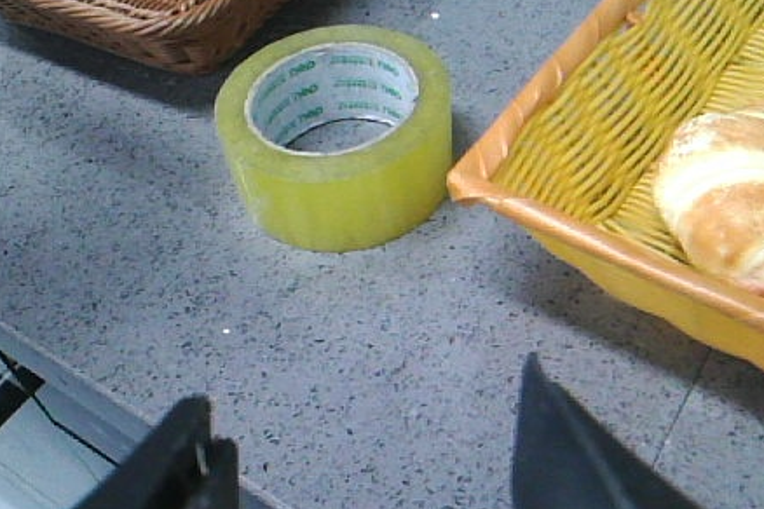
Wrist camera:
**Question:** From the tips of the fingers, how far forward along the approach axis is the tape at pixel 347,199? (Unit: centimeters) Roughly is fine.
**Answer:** The tape at pixel 347,199 is 25 centimeters ahead.

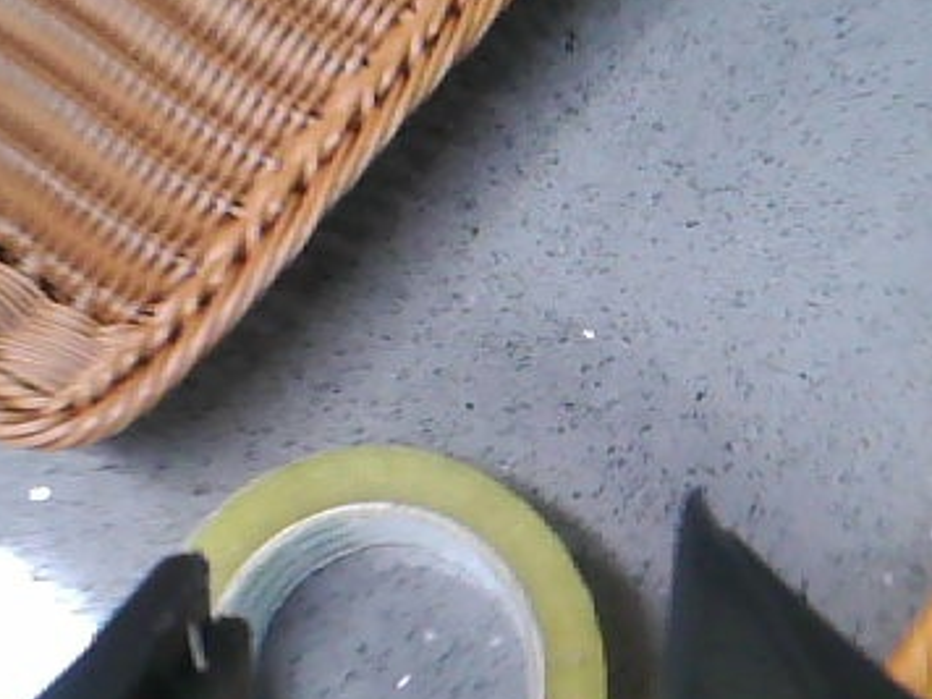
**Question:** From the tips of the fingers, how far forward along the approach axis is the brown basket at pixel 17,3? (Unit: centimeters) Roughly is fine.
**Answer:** The brown basket at pixel 17,3 is 32 centimeters ahead.

